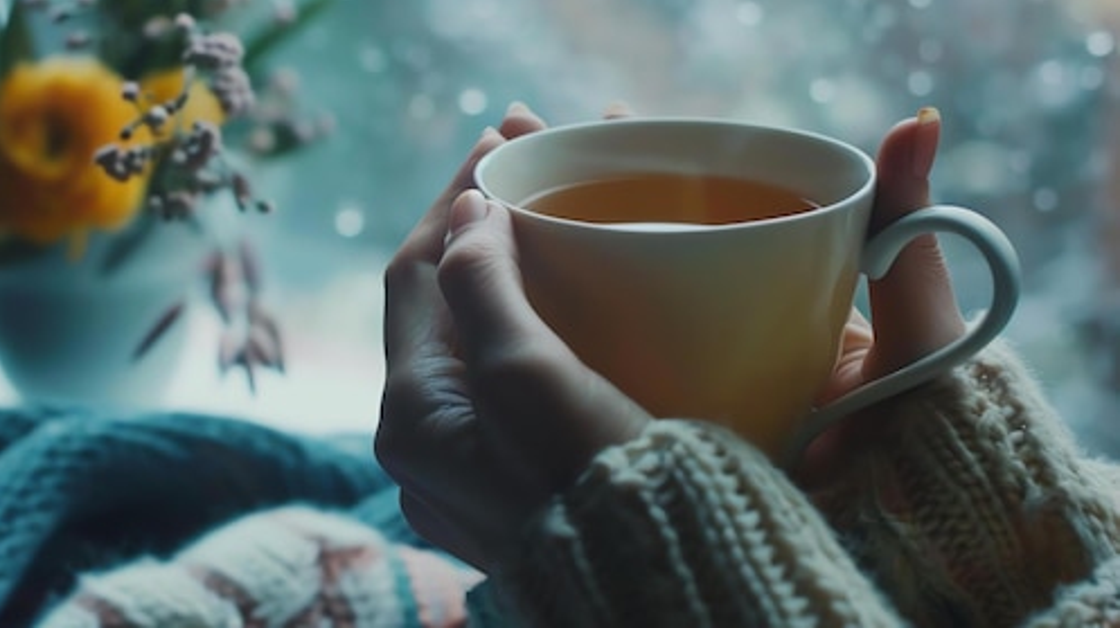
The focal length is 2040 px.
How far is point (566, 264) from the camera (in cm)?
53.2
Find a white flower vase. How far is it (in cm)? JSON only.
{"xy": [95, 318], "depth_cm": 84.5}
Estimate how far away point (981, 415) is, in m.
0.58
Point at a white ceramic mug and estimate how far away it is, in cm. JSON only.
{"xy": [724, 277], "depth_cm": 51.8}
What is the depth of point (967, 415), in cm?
57.8
